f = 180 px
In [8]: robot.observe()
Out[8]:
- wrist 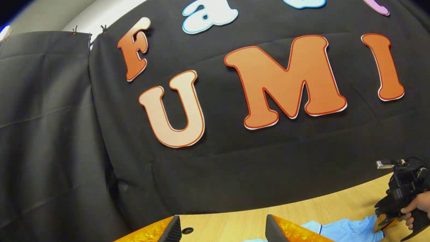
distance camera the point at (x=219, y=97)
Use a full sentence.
The point at (x=219, y=97) has a depth from the camera of 0.608 m.

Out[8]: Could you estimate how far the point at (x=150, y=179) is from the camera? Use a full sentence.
The distance from the camera to the point at (x=150, y=179) comes out to 0.828 m.

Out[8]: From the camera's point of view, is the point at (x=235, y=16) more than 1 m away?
Nope.

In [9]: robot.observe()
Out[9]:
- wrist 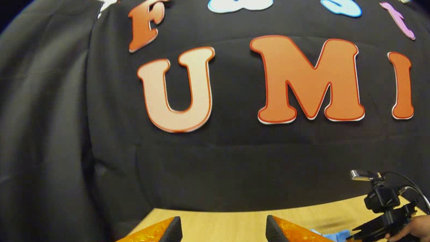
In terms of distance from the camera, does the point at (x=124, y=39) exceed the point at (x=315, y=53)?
Yep.

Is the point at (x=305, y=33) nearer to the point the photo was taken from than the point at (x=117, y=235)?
Yep.

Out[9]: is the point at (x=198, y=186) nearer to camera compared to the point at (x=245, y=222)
Nope.

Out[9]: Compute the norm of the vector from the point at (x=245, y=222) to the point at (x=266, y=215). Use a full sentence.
As the crow flies, the point at (x=245, y=222) to the point at (x=266, y=215) is 0.091 m.

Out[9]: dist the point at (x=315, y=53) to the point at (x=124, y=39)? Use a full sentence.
The point at (x=315, y=53) and the point at (x=124, y=39) are 0.773 m apart.

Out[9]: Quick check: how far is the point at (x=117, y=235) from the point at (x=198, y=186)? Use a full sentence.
The point at (x=117, y=235) and the point at (x=198, y=186) are 0.519 m apart.

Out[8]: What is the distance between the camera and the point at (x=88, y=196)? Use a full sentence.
Looking through the camera, the point at (x=88, y=196) is about 0.697 m away.

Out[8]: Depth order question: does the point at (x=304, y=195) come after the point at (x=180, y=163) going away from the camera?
Nope.

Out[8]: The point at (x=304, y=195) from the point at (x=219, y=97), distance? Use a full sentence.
The actual distance between the point at (x=304, y=195) and the point at (x=219, y=97) is close to 0.560 m.

